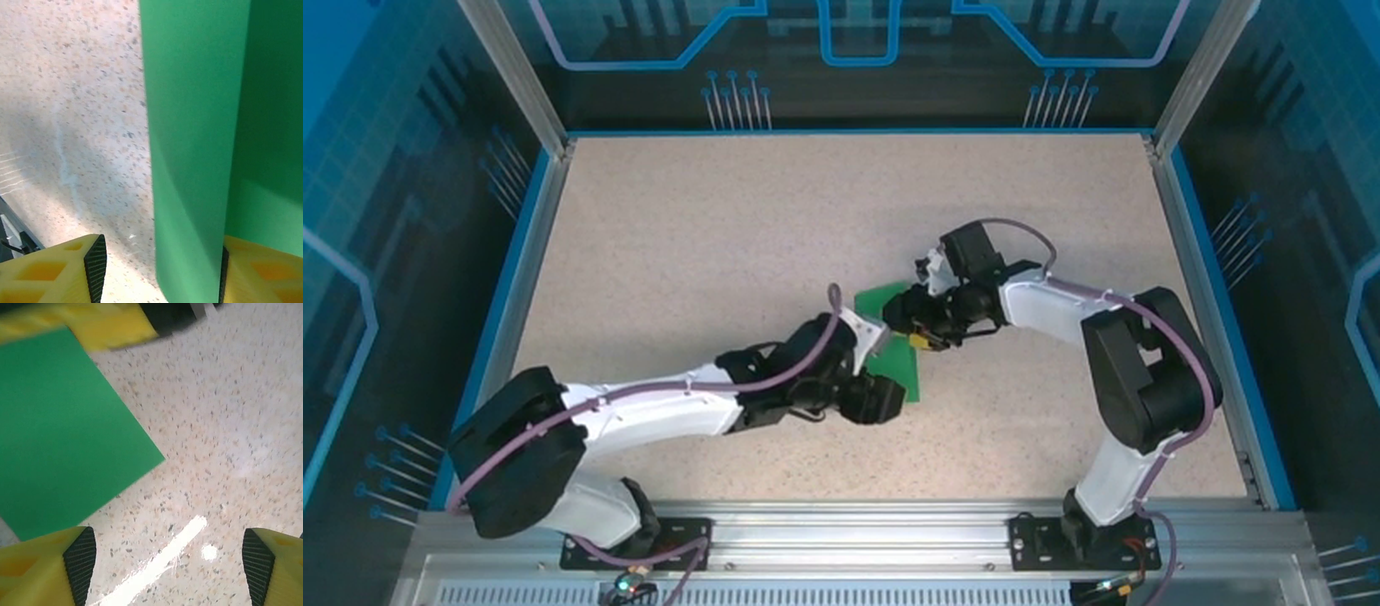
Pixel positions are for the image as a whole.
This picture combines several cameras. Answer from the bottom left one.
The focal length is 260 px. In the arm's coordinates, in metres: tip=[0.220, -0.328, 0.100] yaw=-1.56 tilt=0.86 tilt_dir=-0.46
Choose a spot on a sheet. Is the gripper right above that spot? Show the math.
Sheet: at (37, 438)
Going straight down, the gripper lands at: (106, 529)
Error right in the image ≈ -0.047 m
Error up in the image ≈ 0.055 m
Image right, in the arm's axes = (cos(yaw), sin(yaw)) = (cos(-1.56), sin(-1.56)) = (0.011, -1.000)
Image up, in the arm's axes = (-sin(yaw), cos(yaw)) = (1.000, 0.011)
Move = error right × image right + error up × image up = -0.047 × (0.011, -1.000) + 0.055 × (1.000, 0.011) = (0.054, 0.048) m
New position = tip + move = (0.220, -0.328) + (0.054, 0.048) = (0.274, -0.280) m
Distance to move = √(0.054² + 0.048²) = 0.072 m
Lined up (within 0.02 m)? 0.072 ≥ 0.02, so no
